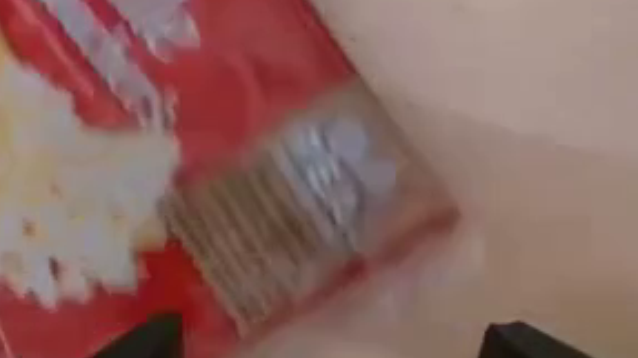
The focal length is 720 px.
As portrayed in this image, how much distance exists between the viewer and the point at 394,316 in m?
0.136

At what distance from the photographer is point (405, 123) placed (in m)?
0.138

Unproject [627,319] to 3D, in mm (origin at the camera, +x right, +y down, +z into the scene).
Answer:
(53, 24, 128)

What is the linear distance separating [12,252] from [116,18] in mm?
50

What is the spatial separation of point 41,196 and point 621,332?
0.359 ft

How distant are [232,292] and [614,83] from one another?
0.251ft

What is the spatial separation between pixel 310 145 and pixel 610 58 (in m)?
0.055

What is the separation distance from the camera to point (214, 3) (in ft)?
0.433

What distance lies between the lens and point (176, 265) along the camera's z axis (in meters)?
0.129

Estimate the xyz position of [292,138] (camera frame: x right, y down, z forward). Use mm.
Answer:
(-5, -7, 126)

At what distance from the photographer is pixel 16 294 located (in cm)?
13.6

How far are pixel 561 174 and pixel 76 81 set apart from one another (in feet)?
0.301

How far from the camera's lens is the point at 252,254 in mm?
126

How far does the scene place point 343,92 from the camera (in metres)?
0.125

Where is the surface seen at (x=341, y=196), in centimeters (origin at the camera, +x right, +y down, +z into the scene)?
(0.4, 0.3, 12.4)

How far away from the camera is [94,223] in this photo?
133mm

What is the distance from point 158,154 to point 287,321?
0.038 metres

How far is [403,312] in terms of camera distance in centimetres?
13.6
